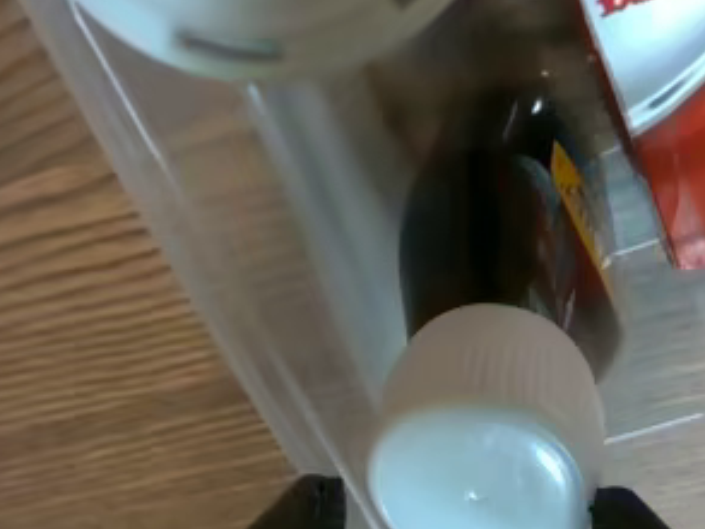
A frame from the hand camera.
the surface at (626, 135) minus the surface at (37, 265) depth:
-8.5 cm
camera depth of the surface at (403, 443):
9.6 cm
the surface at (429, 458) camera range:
9.6 cm
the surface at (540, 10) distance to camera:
17.7 cm
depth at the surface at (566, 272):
13.2 cm
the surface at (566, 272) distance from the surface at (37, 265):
16.4 cm
